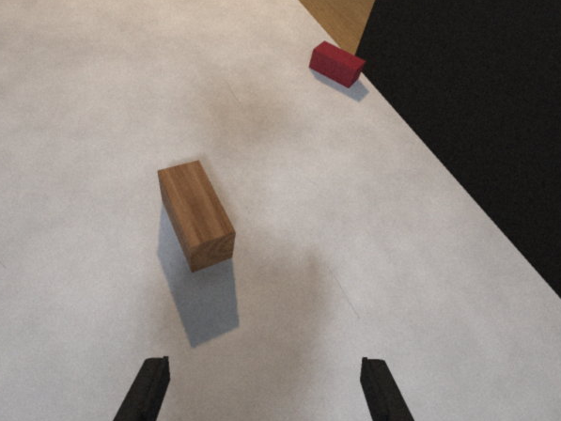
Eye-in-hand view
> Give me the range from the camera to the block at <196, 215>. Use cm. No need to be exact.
approx. 24 centimeters
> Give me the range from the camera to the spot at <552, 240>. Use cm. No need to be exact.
approx. 54 centimeters
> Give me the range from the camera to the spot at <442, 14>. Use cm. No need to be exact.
approx. 60 centimeters
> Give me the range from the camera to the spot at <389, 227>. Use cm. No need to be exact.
approx. 31 centimeters
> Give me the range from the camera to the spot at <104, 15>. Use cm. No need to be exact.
approx. 42 centimeters
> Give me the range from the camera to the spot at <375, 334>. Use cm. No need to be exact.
approx. 25 centimeters
